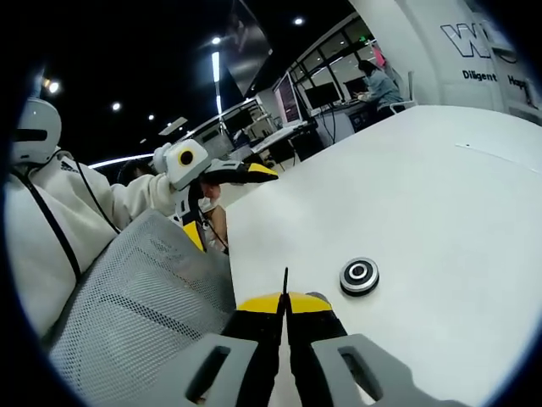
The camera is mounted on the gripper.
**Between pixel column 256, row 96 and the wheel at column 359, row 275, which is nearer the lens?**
The wheel at column 359, row 275, by the look of it.

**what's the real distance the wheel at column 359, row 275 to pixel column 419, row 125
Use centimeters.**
Just about 63.5 cm.

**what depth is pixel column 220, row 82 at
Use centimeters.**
About 333.4 cm from the camera.

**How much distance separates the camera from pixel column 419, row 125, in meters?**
The camera is 0.447 m from pixel column 419, row 125.

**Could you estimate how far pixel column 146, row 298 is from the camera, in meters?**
Approximately 0.149 m.

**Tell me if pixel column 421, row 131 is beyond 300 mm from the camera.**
yep

